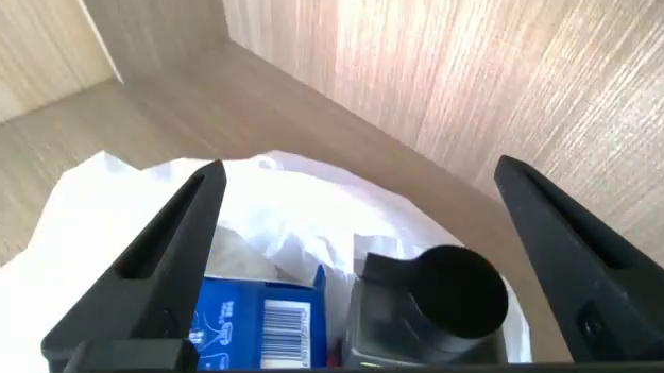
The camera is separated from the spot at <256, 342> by 0.169 m.
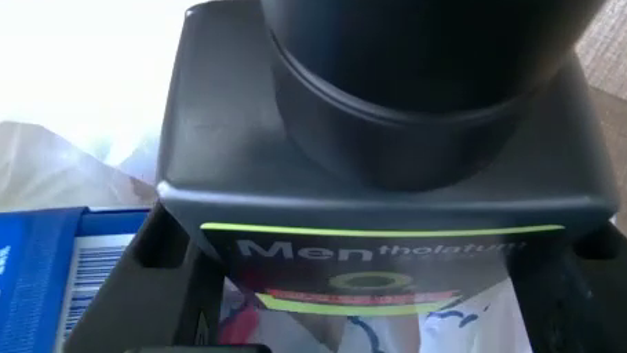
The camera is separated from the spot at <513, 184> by 0.065 m.
